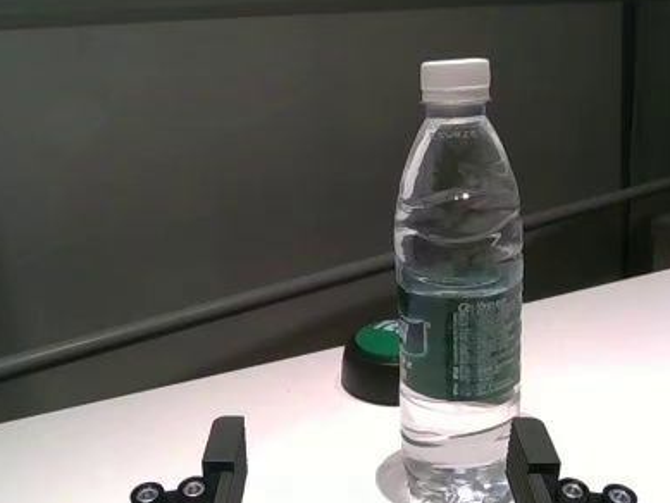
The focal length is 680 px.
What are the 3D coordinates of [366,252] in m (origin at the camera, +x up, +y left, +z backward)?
(-0.002, -0.052, -1.131)

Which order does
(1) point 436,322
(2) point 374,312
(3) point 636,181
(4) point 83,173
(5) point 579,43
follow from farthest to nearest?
(3) point 636,181
(5) point 579,43
(2) point 374,312
(4) point 83,173
(1) point 436,322

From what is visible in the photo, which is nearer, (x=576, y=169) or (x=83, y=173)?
(x=83, y=173)

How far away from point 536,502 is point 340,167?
3.114ft

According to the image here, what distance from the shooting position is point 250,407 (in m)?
0.473

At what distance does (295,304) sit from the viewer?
3.568 feet

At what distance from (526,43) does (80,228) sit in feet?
2.739

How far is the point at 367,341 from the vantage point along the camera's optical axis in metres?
0.474

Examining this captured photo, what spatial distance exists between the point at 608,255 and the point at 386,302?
58.5 cm

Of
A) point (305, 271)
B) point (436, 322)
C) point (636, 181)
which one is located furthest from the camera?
point (636, 181)

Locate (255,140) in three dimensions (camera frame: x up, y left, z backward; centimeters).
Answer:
(16.2, 11.5, -98.8)

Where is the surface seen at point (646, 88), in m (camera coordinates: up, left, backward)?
(0.347, -0.665, -1.426)

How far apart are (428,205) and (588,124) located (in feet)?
3.848

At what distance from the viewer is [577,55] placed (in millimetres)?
1298

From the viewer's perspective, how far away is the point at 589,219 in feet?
4.591

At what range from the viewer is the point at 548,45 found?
1254mm

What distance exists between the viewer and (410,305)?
0.320 m

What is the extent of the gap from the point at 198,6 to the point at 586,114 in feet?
2.995

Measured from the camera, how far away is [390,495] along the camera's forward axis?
36.7 centimetres

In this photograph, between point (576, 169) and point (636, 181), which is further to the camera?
point (636, 181)

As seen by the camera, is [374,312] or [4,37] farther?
[374,312]

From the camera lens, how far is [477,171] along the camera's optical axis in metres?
0.295

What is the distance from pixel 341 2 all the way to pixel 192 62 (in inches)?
9.83
